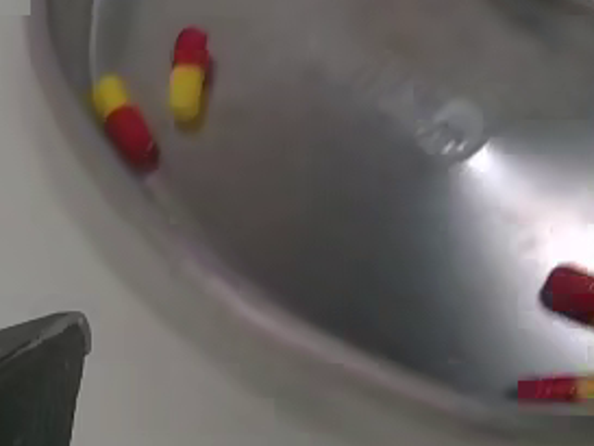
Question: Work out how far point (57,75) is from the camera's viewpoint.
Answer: 19cm.

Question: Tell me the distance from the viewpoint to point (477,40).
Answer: 20cm.

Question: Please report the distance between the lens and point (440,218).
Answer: 18cm.

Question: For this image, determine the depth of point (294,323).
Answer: 16cm.

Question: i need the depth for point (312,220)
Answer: 18cm.

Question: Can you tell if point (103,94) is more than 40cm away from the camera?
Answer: Nope.

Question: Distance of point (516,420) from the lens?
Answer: 14cm.

